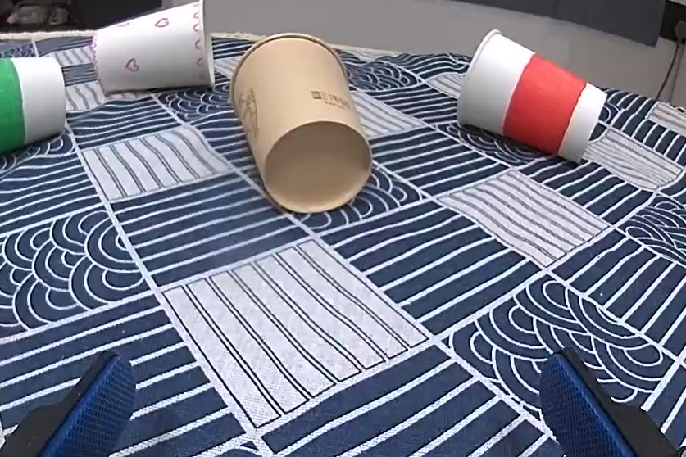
Does a 0.067 metres opening suffice to grasp the brown cup across its width?
Answer: yes
Can you tell how far the brown cup is from the camera? Tell me briefly.
Answer: Maybe 0.221 metres.
